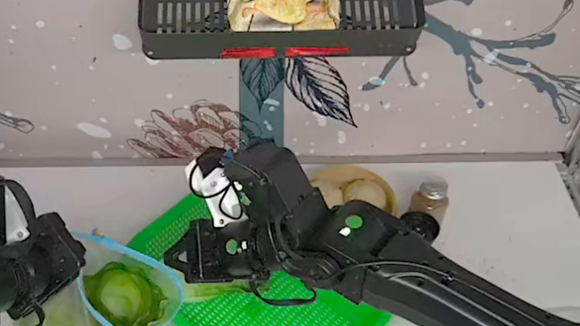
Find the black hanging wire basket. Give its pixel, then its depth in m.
(182, 6), 0.966 m
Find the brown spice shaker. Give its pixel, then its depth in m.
(432, 197), 1.044 m
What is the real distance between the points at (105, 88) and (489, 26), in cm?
68.1
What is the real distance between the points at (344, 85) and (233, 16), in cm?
34.4
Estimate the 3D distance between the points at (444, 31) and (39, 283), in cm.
83.1
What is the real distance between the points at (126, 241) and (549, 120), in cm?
84.2
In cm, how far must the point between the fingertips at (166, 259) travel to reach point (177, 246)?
3.2
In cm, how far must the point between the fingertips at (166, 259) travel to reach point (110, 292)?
10.9
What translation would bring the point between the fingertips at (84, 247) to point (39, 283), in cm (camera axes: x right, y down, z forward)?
-1.4, 2.7, -12.1
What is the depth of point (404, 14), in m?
0.951
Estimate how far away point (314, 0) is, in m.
0.883
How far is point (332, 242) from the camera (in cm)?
56.2
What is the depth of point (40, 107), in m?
1.199
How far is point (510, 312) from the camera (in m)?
0.504
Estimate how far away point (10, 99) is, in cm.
117.4
